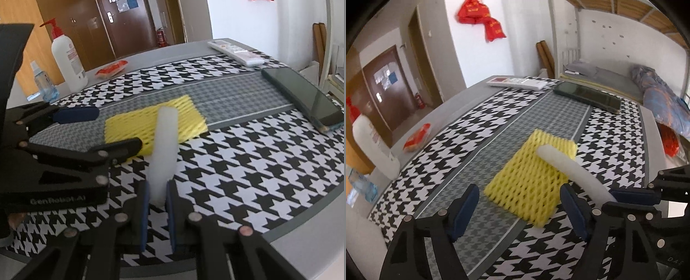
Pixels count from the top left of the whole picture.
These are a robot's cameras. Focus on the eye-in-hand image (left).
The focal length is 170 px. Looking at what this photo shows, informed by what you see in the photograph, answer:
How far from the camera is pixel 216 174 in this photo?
14.1 centimetres

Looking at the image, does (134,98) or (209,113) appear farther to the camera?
(134,98)

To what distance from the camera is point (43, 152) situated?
9.1 cm

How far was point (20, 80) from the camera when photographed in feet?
3.373

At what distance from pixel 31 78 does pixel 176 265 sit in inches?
68.72

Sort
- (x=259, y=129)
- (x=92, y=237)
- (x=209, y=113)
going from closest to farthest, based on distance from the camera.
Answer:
(x=92, y=237) < (x=259, y=129) < (x=209, y=113)

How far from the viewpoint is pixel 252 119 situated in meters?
0.181

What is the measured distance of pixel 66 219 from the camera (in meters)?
0.125

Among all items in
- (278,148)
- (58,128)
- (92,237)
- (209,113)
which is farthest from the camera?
(58,128)

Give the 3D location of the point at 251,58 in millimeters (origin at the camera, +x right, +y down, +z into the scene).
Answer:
(158, -156, 274)

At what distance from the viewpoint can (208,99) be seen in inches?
8.75

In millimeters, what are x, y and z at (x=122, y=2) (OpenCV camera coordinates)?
(-943, -2869, 2508)

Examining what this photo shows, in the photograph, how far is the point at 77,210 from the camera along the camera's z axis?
0.132 meters

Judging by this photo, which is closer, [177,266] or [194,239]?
[194,239]

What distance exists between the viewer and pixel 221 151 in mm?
157

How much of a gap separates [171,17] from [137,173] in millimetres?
2749

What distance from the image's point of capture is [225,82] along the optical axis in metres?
0.252

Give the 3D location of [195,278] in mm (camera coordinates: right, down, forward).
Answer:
(18, 92, 83)

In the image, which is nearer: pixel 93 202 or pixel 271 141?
pixel 93 202

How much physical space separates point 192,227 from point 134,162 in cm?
10.5

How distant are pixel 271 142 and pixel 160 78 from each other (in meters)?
0.224

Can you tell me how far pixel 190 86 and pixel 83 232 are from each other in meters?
0.242

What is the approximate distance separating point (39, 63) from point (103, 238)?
162.8 cm
